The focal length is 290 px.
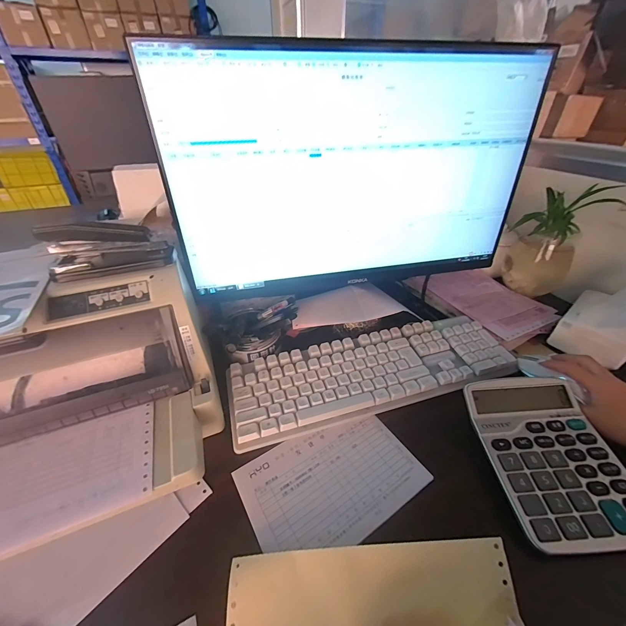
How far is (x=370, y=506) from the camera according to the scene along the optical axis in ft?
1.035

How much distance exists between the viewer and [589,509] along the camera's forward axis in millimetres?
296

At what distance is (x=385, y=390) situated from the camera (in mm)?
409

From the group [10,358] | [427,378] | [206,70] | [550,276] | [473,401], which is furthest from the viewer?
[550,276]

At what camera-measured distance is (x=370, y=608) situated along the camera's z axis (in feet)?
0.812

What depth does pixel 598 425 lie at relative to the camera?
14.48 inches

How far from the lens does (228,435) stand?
0.376 meters

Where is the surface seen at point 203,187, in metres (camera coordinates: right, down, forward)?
(-0.146, -0.167, 0.389)

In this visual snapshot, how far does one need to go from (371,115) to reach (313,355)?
0.345 metres

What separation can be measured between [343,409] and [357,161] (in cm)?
34.8

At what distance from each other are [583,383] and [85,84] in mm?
1388

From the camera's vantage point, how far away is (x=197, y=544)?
28.9cm

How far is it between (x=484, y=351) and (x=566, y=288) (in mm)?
317

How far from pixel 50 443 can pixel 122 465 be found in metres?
0.098

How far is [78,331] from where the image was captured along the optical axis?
1.031 feet

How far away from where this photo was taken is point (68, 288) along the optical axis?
1.084 feet

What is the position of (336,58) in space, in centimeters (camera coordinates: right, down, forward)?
(2.8, -30.6, 35.3)

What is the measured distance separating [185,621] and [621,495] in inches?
17.29

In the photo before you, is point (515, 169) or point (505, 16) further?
point (505, 16)

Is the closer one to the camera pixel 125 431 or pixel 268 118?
pixel 125 431

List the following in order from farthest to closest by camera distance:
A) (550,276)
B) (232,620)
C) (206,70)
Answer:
(550,276), (206,70), (232,620)

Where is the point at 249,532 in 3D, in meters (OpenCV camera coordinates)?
(-0.065, 0.224, 0.298)

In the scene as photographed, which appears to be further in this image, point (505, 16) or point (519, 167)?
point (505, 16)
